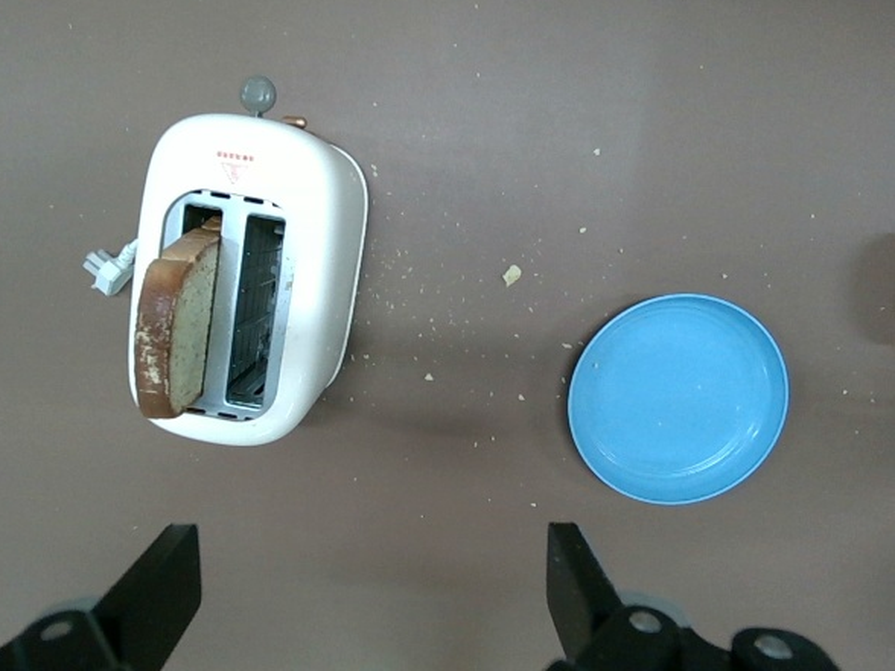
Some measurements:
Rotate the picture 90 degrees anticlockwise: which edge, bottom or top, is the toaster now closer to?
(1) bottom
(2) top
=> (1) bottom
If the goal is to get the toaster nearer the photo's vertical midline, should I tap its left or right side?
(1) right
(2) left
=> (2) left
